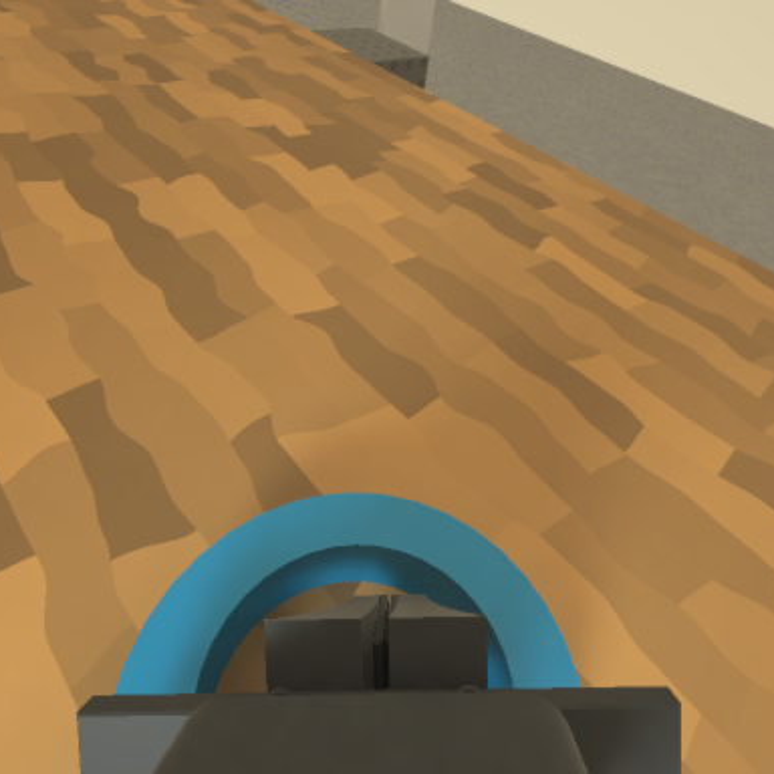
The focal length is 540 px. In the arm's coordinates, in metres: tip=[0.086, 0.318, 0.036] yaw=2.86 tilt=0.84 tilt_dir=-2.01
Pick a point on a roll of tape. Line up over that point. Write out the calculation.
Roll of tape: pixel (343, 553)
Spot straight below the gripper: (384, 648)
Offset right in the image: about -0.014 m
Offset up in the image: about 0.020 m
Image right, in the arm's axes = (cos(yaw), sin(yaw)) = (cos(2.86), sin(2.86)) = (-0.961, 0.278)
Image up, in the arm's axes = (-sin(yaw), cos(yaw)) = (-0.278, -0.961)
Move = offset right * image right + offset up * image up = -0.014 * (-0.961, 0.278) + 0.020 * (-0.278, -0.961) = (0.008, -0.023) m
New position = tip + move = (0.086, 0.318) + (0.008, -0.023) = (0.094, 0.295) m
Distance to move = sqrt(0.008^2 + (-0.023)^2) = 0.024 m
Already lined up (within 0.02 m)? 0.024 >= 0.02, so no
